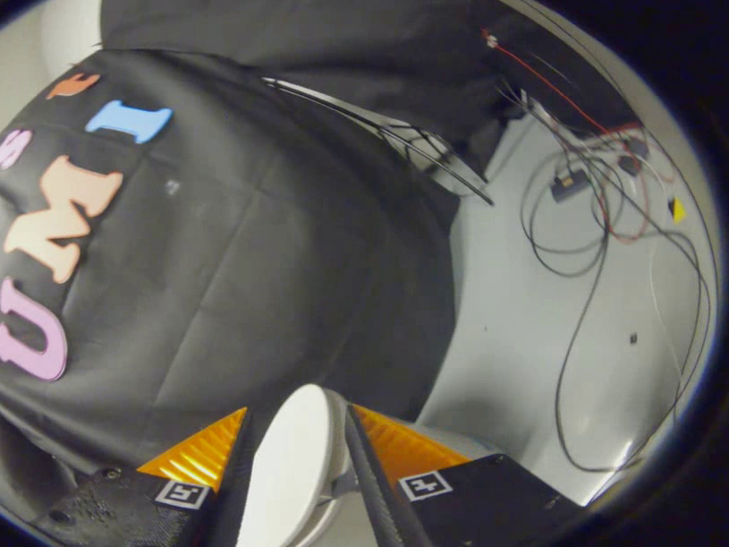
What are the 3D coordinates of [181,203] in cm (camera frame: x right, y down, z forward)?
(-40.2, -18.8, 53.5)

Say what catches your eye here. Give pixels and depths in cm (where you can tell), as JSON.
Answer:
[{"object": "floor", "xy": [509, 329], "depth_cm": 47.1}, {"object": "toilet lid", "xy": [285, 481]}]

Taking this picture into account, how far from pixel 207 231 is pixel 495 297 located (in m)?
0.625

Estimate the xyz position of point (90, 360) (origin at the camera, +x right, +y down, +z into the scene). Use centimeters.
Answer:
(-66.5, 25.4, 43.7)

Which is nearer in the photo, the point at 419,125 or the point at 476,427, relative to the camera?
the point at 476,427

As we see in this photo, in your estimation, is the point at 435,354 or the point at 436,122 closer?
the point at 435,354

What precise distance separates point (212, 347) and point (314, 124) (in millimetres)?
672

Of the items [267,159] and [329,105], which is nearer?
[267,159]

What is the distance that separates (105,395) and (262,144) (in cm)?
83.2

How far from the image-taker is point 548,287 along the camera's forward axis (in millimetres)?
424

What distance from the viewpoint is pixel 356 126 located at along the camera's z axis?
28.07 inches

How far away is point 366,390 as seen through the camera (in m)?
0.574

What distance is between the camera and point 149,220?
0.512 metres

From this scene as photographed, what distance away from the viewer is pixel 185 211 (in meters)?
0.536

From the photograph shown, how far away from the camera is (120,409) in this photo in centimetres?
44.1

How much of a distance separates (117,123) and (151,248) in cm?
50.9

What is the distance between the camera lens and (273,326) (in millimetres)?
557

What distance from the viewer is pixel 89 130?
0.454m
